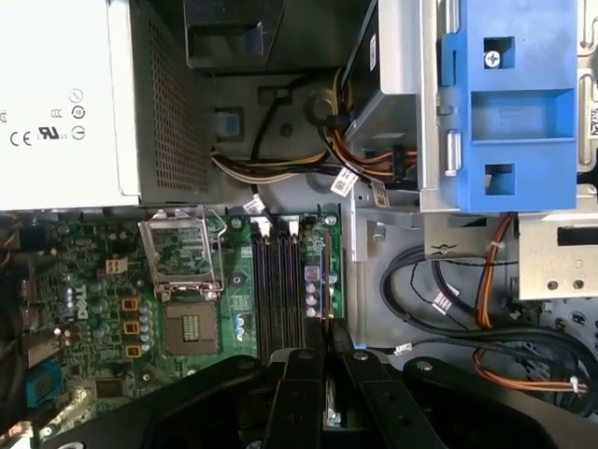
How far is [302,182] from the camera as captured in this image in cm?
29.2

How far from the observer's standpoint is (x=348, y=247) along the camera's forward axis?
0.296 meters

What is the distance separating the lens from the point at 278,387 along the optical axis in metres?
0.096

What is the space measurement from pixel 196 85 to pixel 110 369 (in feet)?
0.743

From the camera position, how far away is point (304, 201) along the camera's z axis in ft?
0.961

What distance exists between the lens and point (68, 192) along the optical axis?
0.455 feet

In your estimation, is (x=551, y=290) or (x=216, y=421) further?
(x=551, y=290)

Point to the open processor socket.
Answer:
[182, 271]

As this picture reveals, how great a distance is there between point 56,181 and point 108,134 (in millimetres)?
27

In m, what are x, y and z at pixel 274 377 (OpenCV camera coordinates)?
(-0.008, 0.045, 0.112)

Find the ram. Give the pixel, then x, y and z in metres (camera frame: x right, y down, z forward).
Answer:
(322, 300), at (0.017, 0.054, 0.281)

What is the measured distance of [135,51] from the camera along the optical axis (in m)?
0.138

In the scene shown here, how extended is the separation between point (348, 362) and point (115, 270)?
220 mm

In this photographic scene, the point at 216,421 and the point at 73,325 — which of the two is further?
the point at 73,325

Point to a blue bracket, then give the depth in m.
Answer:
(505, 102), 0.134 m

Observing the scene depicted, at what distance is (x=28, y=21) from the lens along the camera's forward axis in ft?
0.441

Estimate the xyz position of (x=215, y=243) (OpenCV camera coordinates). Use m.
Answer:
(-0.063, 0.011, 0.274)

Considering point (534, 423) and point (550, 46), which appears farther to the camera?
point (550, 46)

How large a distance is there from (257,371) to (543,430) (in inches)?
2.76

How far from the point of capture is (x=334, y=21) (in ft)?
0.606
